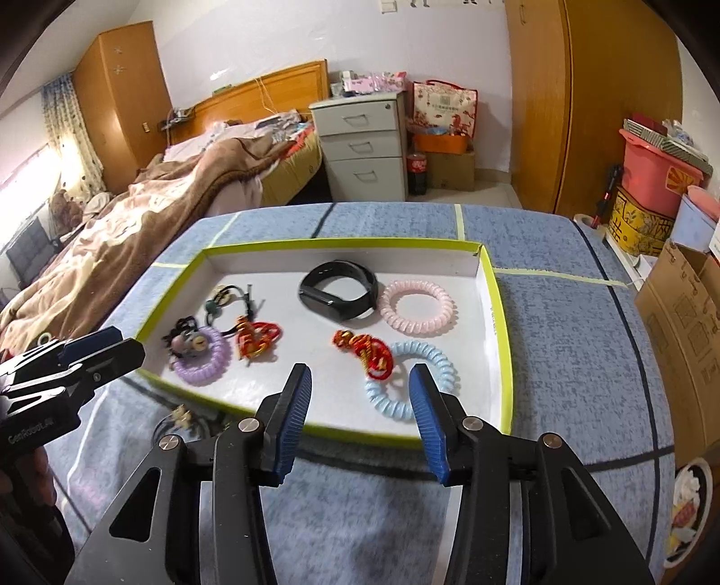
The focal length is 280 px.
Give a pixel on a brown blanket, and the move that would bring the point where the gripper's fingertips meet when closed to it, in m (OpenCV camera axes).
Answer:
(148, 215), offset (-0.630, -0.296, 0.496)

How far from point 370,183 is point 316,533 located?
4.477 feet

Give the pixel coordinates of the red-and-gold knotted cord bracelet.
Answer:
[367,352]

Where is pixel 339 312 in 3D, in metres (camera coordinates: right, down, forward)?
(-0.013, 0.007, 0.193)

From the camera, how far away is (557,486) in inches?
1.77

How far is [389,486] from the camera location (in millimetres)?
122

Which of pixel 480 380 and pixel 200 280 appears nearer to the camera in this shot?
pixel 480 380

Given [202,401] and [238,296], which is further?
[238,296]

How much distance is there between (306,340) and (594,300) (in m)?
0.247

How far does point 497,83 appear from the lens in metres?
1.021

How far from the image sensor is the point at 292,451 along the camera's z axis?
7.9 centimetres

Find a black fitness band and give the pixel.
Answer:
(336, 292)

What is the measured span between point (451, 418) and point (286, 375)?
0.417ft

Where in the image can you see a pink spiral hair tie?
(415, 306)

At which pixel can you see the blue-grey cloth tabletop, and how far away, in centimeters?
[576,323], 16.7 centimeters

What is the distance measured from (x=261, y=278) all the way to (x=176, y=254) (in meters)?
0.189

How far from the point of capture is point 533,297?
19.4 cm

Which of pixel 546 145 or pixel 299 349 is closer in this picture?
pixel 299 349

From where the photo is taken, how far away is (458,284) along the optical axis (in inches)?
8.49

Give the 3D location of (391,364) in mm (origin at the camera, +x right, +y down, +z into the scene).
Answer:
(19, 35, 156)

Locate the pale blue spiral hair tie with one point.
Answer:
(447, 370)

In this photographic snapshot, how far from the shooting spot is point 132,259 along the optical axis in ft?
1.593

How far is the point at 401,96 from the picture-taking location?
1044 mm
